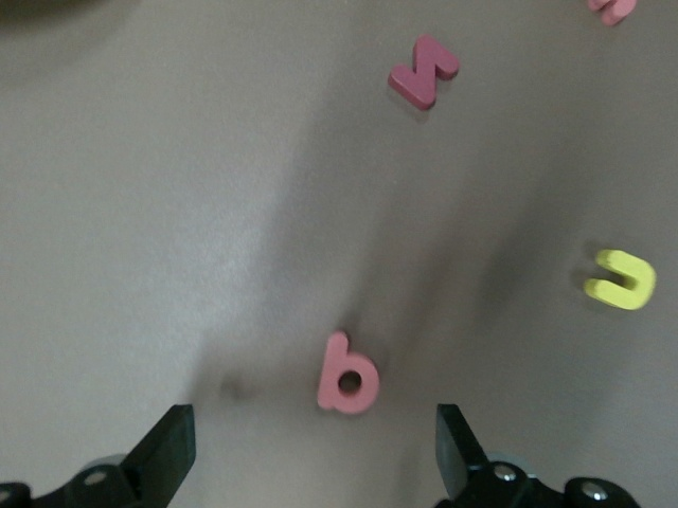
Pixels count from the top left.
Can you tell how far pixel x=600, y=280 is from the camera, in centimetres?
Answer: The depth is 18.2 cm.
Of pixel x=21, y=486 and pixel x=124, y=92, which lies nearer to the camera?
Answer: Pretty sure it's pixel x=21, y=486.
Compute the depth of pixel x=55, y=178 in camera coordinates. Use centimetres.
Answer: 17.7 cm.
